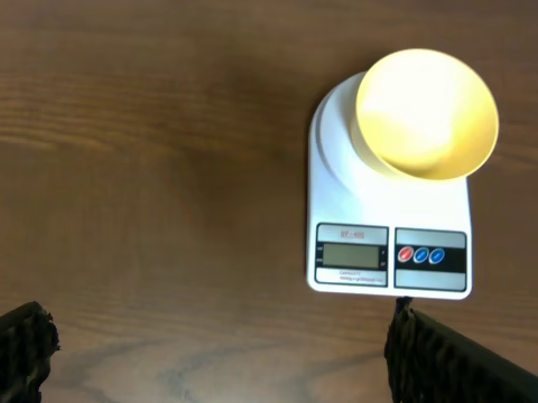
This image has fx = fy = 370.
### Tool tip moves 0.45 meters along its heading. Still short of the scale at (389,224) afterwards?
no

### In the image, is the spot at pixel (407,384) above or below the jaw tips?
The spot at pixel (407,384) appears below the jaw tips in the image.

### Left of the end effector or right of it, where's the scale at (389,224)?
Easy: right.

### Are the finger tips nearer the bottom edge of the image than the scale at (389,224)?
Yes.

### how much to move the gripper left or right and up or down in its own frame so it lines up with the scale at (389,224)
It's 0.153 meters right and 0.095 meters down.

